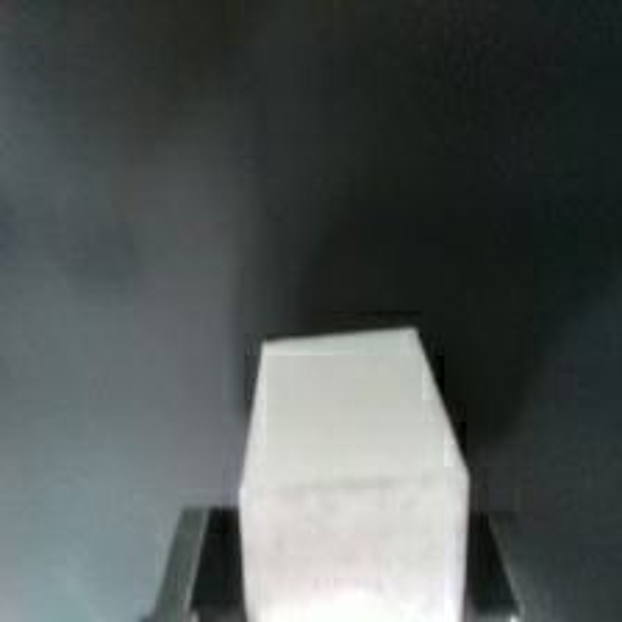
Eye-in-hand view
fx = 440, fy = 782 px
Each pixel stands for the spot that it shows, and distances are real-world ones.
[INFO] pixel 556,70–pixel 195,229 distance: 71 millimeters
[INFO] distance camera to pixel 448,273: 88 millimeters
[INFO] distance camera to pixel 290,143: 85 millimeters
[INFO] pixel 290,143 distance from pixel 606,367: 70 millimeters
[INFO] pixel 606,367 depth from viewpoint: 90 millimeters
